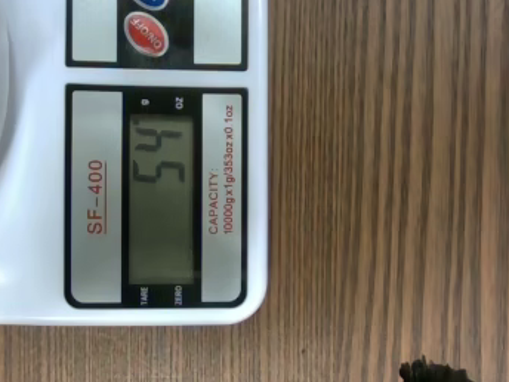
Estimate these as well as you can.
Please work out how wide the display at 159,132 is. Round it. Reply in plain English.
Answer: The display at 159,132 has a width of 2 centimetres.
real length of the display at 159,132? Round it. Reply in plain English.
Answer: From one end to the other, the display at 159,132 is roughly 5 centimetres.
